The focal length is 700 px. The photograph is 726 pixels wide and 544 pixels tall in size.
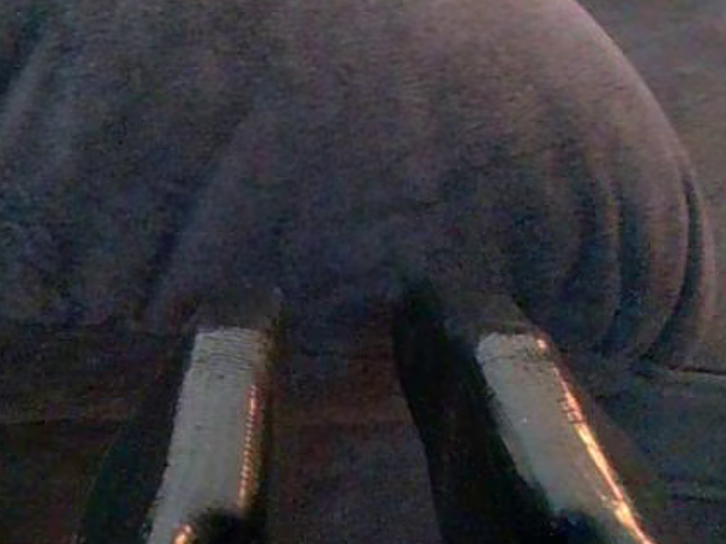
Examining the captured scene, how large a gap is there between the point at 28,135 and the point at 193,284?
3.5cm

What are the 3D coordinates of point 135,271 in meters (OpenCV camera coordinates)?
(-0.038, 0.000, 0.112)

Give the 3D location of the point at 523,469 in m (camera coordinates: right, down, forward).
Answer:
(0.014, 0.017, 0.062)

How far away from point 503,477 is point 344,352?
6.4cm

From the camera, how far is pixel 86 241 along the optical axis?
10.8cm

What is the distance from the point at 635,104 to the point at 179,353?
0.384 feet

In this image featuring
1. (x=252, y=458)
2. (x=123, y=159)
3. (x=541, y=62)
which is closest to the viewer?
(x=252, y=458)

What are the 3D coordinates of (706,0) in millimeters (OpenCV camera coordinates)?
(194, -154, 407)

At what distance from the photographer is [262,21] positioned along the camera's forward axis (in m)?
0.110

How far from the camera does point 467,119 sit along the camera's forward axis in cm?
12.2

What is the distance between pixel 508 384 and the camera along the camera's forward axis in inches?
2.74

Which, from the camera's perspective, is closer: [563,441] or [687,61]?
[563,441]

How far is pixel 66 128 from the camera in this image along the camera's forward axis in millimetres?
103

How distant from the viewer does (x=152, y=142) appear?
106 mm

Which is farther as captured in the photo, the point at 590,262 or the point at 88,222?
the point at 590,262

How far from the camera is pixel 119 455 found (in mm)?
64

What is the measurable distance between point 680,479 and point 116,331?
216 millimetres

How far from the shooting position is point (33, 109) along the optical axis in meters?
0.102

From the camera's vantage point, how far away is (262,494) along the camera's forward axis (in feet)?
0.198

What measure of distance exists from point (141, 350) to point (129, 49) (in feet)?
0.168

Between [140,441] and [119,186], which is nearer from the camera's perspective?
[140,441]

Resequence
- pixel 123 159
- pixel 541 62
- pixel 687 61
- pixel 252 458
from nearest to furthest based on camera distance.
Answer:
pixel 252 458, pixel 123 159, pixel 541 62, pixel 687 61

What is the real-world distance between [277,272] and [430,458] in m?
0.041
